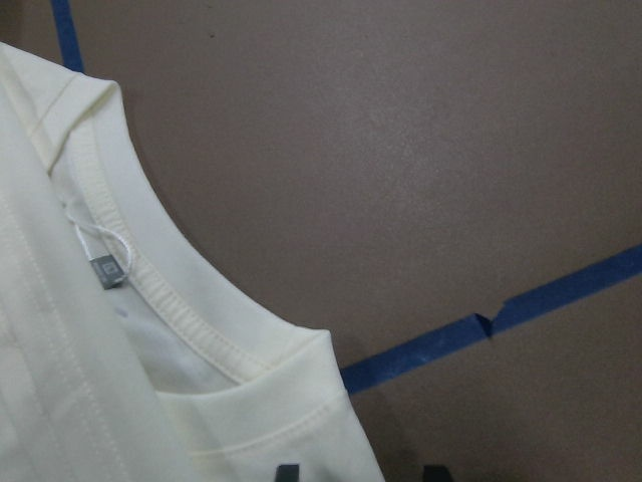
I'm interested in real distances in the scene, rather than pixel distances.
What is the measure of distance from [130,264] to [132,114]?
83mm

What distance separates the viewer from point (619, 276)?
0.175 meters

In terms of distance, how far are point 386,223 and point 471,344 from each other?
0.058 meters

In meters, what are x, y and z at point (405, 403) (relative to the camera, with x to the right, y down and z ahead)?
(0.030, 0.059, 0.166)

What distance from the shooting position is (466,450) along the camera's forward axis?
0.158 metres

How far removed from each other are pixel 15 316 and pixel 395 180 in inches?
6.50

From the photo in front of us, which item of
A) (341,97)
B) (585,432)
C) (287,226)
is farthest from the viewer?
(341,97)

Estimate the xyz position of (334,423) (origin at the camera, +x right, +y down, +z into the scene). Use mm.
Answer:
(4, 64, 162)

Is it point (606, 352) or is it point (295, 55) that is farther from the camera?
point (295, 55)

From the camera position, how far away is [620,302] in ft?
0.561

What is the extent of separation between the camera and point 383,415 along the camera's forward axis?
0.543 feet

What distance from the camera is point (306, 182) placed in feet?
0.677

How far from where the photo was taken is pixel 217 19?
24.8 cm

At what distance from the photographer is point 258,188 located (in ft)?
0.683

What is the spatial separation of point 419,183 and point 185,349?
117mm

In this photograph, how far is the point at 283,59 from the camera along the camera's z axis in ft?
0.765

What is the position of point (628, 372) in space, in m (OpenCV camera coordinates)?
(0.107, 0.046, 0.162)

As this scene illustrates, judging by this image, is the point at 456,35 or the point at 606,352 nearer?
the point at 606,352

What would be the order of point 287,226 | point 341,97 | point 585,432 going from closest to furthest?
point 585,432
point 287,226
point 341,97

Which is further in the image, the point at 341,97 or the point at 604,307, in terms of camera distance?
the point at 341,97

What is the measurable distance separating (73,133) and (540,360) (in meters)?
0.226

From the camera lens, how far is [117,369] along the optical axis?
6.78 inches

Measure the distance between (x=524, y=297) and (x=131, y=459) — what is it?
152 mm
